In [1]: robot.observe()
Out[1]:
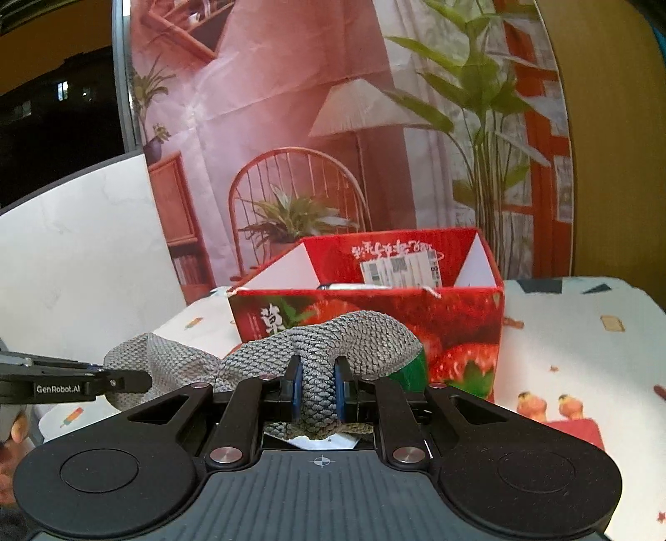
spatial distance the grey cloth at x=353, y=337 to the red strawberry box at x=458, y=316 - 7.2 inches
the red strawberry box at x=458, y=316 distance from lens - 10.9 inches
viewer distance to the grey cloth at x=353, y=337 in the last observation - 5.4 inches
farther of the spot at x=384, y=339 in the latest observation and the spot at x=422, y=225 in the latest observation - The spot at x=422, y=225 in the latest observation
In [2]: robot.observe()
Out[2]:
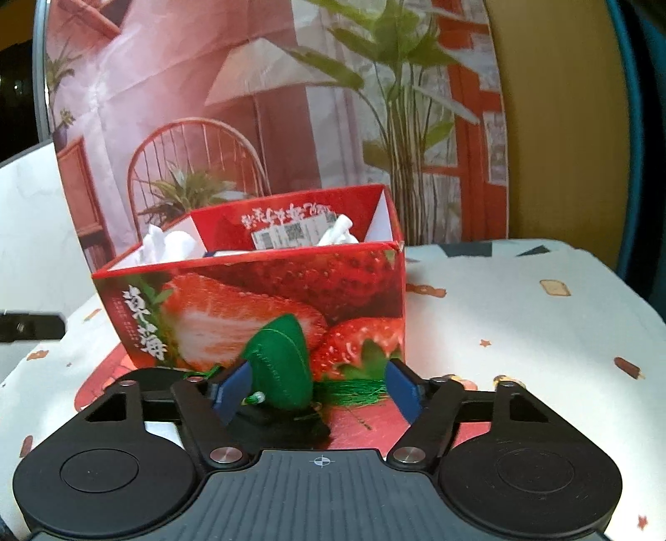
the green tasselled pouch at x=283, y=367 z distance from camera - 8.5 inches
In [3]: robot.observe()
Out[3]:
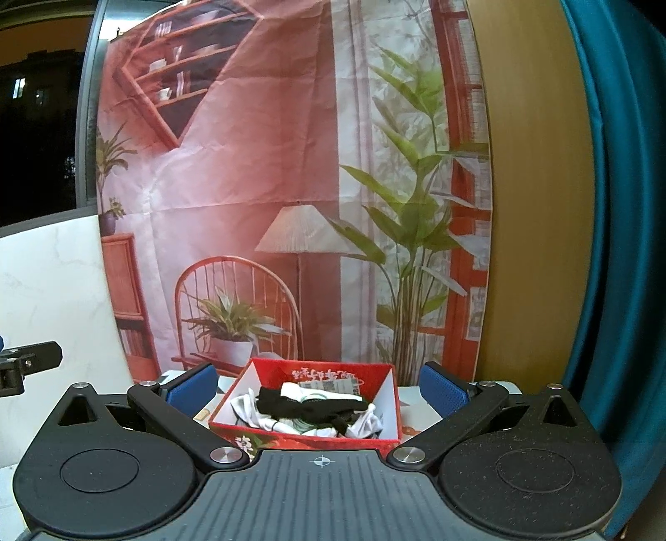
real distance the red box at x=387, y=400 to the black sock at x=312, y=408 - 5.8 inches
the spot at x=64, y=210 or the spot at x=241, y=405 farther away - The spot at x=64, y=210
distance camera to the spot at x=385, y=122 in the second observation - 21.5 inches
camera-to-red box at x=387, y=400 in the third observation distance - 21.8 inches
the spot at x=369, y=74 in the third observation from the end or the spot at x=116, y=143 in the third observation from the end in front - The spot at x=369, y=74 in the third observation from the end
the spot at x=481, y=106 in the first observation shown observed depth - 20.2 inches
